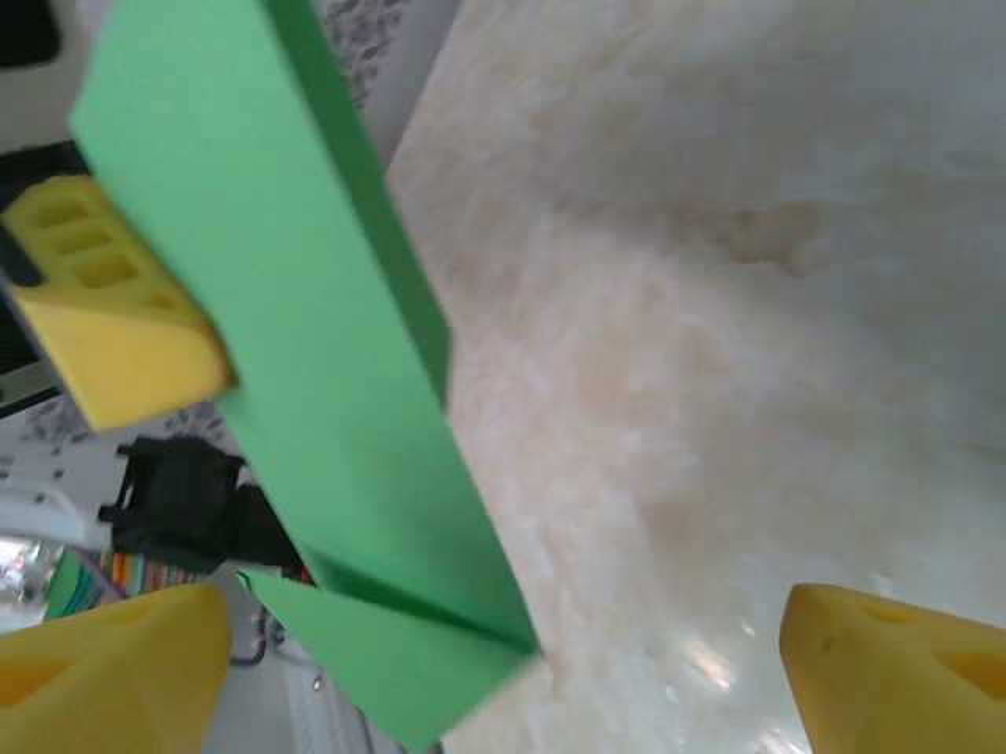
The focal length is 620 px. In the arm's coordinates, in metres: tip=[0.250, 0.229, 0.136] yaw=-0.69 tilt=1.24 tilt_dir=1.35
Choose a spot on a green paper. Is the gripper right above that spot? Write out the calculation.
Green paper: at (217, 129)
Where the gripper would land: (896, 672)
Offset right in the picture: about 0.012 m, ignoring height (the point only appears left of the landing spot because of the viewpoint)
Offset up in the picture: about 0.056 m
Picture right, in the arm's axes = (cos(yaw), sin(yaw)) = (cos(-0.69), sin(-0.69)) = (0.771, -0.637)
Picture up, in the arm's axes = (-sin(yaw), cos(yaw)) = (0.637, 0.771)
Move = offset right * picture right + offset up * picture up = 0.012 * (0.771, -0.637) + 0.056 * (0.637, 0.771) = (0.045, 0.036) m
New position = tip + move = (0.250, 0.229) + (0.045, 0.036) = (0.295, 0.265) m
Length of the move = sqrt(0.045^2 + 0.036^2) = 0.058 m
Lined up (within 0.02 m)? 0.058 >= 0.02, so no
